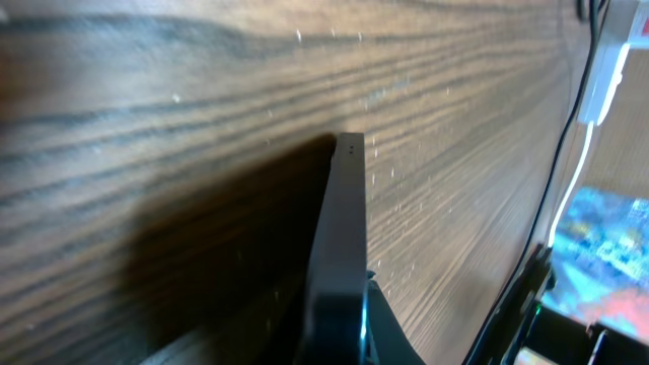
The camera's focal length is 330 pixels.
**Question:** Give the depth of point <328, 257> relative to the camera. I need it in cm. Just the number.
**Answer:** 7.1

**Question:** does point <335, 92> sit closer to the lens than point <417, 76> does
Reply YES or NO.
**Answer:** YES

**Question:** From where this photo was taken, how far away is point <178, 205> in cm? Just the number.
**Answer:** 7.3

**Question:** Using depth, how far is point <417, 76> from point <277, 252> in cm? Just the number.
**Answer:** 8.5

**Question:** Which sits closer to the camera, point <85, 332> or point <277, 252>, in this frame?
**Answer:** point <85, 332>

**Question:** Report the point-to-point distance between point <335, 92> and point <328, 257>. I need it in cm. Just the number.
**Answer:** 5.0

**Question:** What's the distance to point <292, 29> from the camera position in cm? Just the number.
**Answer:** 8.1

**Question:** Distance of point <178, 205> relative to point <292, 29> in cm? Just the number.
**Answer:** 5.0

